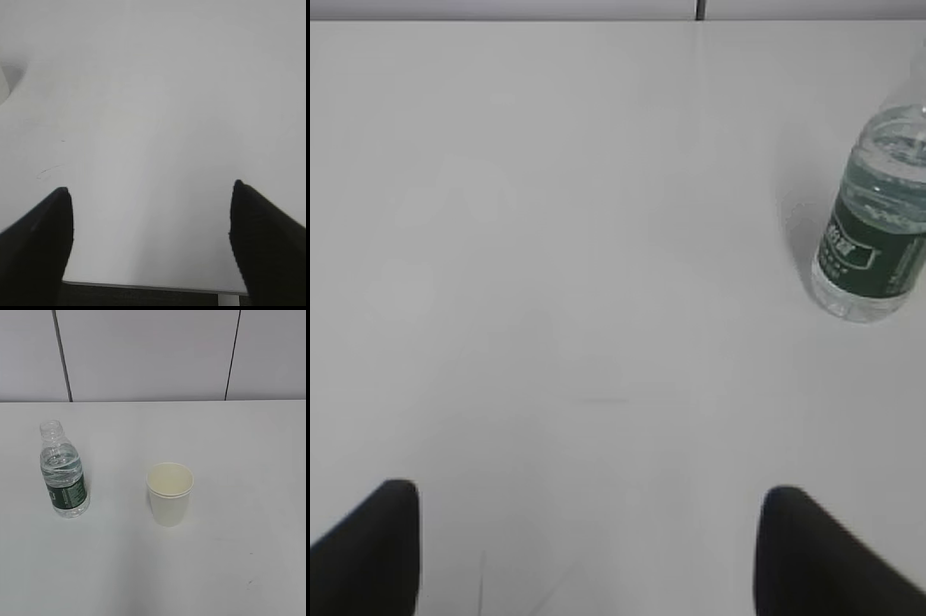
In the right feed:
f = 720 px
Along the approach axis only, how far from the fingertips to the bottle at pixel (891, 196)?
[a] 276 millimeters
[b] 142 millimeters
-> a
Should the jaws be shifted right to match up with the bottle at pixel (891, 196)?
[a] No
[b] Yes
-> b
